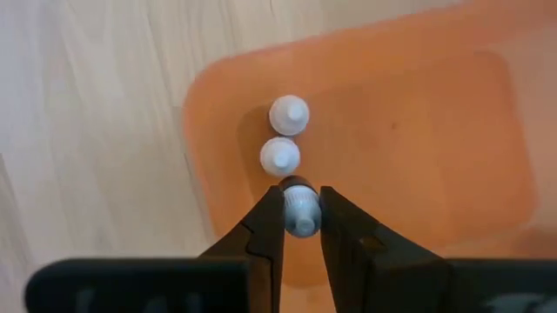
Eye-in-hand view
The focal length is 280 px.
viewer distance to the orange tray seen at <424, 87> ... 16.1 centimeters.
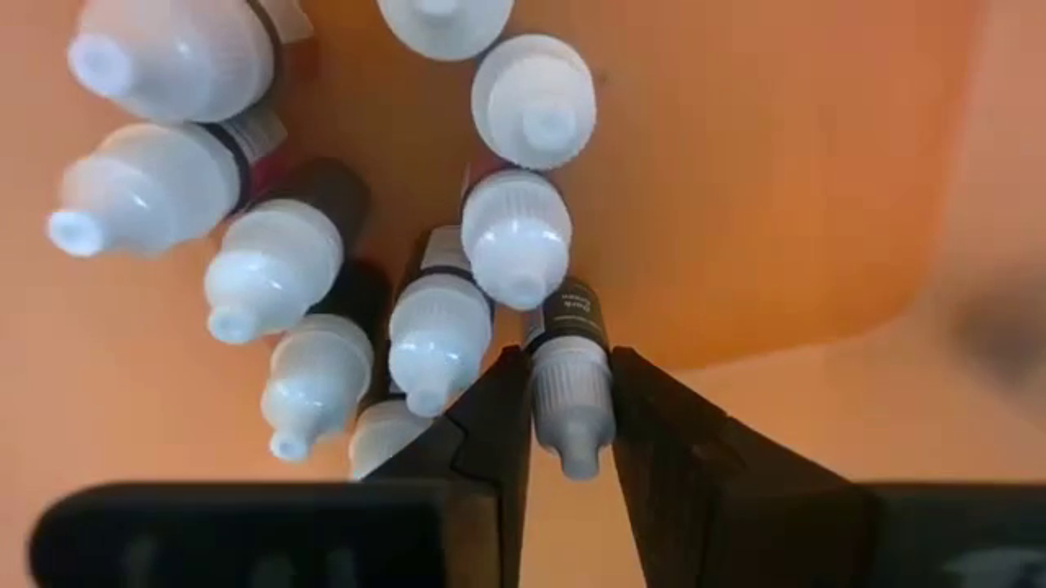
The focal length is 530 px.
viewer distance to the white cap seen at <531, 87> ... 6.8 centimeters.
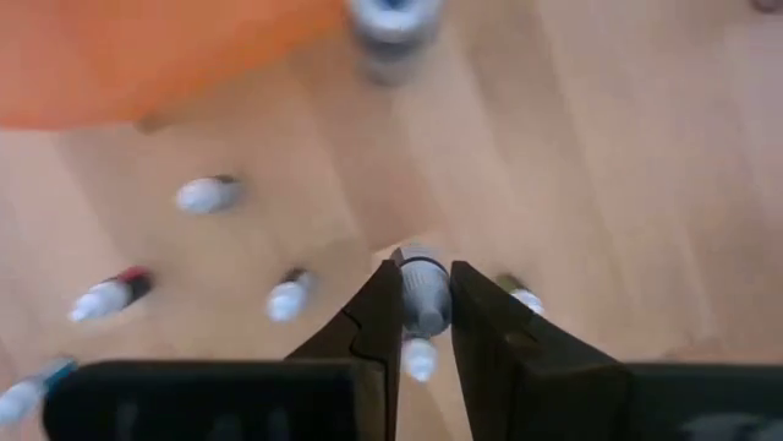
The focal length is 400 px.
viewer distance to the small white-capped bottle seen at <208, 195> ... 19.4 centimeters.
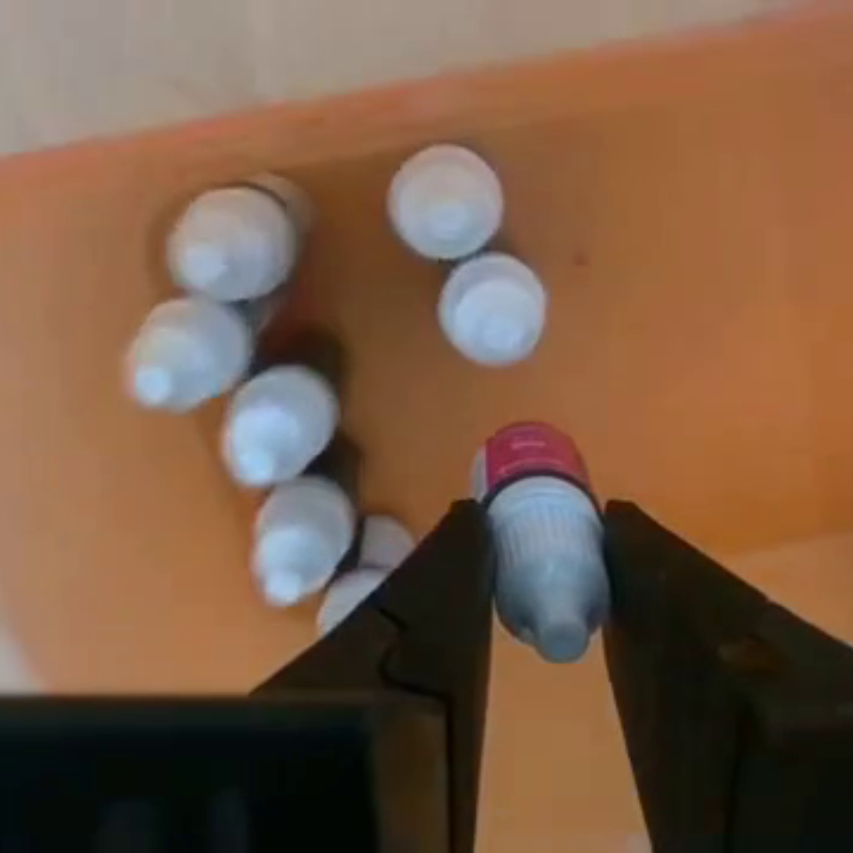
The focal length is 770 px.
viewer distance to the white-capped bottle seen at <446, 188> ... 11.8 centimeters.
